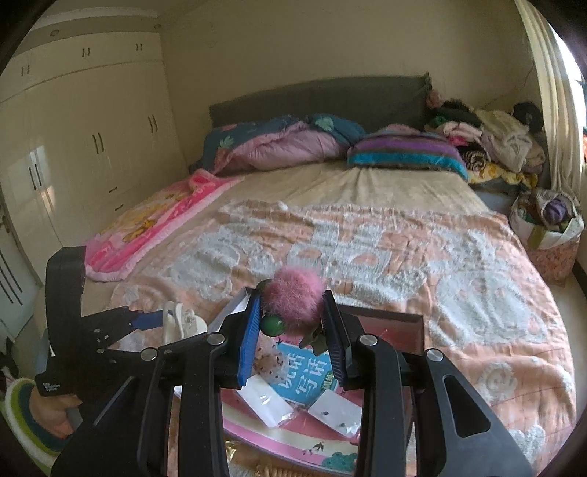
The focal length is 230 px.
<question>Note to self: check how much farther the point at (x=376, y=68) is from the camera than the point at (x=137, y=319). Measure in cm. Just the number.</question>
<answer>128.1</answer>
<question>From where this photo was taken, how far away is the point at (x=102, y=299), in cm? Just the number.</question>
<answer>46.2</answer>
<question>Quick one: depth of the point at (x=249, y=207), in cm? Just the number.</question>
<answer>80.8</answer>
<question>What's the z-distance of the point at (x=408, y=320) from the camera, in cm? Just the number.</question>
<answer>27.7</answer>
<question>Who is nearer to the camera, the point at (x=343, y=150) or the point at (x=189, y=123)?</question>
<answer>point at (x=343, y=150)</answer>
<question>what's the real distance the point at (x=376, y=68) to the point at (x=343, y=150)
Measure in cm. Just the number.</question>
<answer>116.3</answer>
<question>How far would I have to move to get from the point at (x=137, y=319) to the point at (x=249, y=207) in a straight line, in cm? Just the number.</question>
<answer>65.4</answer>
